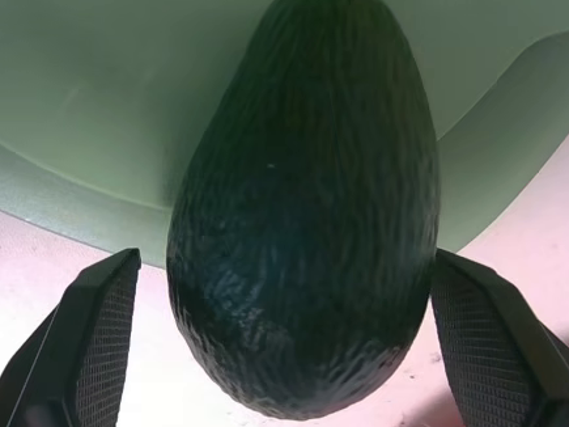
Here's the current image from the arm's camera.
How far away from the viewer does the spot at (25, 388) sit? The spot at (25, 388) sits about 7.7 cm away.
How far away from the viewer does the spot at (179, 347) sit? The spot at (179, 347) sits about 15.9 cm away.
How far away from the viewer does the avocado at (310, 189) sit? The avocado at (310, 189) sits about 9.6 cm away.
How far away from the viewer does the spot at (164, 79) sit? The spot at (164, 79) sits about 12.5 cm away.
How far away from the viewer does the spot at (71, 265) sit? The spot at (71, 265) sits about 14.3 cm away.
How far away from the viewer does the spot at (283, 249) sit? The spot at (283, 249) sits about 9.6 cm away.
